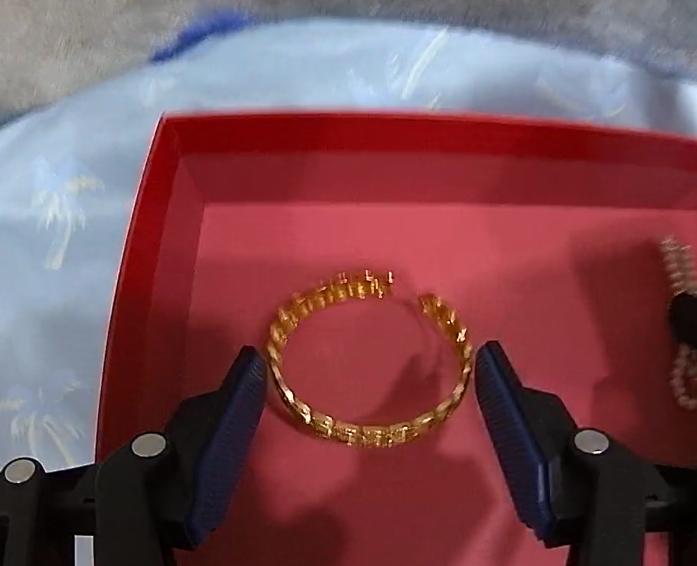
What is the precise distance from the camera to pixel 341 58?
0.16 meters

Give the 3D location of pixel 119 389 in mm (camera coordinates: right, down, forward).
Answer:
(-57, 28, 104)

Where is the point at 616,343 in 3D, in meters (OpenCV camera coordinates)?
(0.097, 0.024, 0.150)

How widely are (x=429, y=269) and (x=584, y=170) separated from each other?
67mm

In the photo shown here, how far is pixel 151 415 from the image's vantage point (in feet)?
0.40

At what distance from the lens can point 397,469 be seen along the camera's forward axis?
13.6 cm

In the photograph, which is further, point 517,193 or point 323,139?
point 517,193

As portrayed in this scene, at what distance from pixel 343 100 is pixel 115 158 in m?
0.10

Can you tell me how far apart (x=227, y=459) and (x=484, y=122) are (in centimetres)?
11.4

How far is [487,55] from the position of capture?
154mm

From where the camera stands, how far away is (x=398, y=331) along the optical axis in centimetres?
15.3

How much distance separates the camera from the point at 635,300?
0.16 m

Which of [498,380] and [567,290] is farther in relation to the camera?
[567,290]

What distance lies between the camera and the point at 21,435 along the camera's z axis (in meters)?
0.14

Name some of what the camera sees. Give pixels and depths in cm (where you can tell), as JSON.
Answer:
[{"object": "red box", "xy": [443, 132], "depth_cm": 13.6}, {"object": "looped pearl bead necklace", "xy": [680, 260]}, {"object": "gold chain-link cuff bracelet", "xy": [367, 434]}]

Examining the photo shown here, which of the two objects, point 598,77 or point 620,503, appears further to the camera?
point 598,77

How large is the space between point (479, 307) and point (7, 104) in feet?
0.84

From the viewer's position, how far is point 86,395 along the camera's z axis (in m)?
0.15
